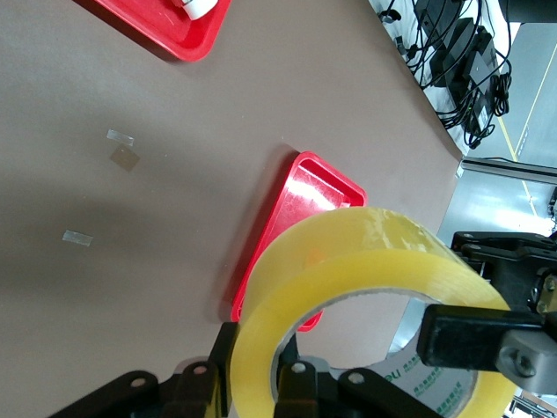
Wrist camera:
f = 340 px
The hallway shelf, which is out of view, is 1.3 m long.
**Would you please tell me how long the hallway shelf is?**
The hallway shelf is 1.3 m long.

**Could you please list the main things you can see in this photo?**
Tape roll, red trays, black cables, gripper

**Report the depth value at the point at x=242, y=349. Use a full sentence.**
The distance from the camera to the point at x=242, y=349 is 124 mm.

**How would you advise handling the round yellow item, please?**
Grip its rim gently but firmly

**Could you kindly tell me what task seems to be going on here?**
The gripper seems to be picking up or moving a roll of tape, perhaps to or from a red tray.

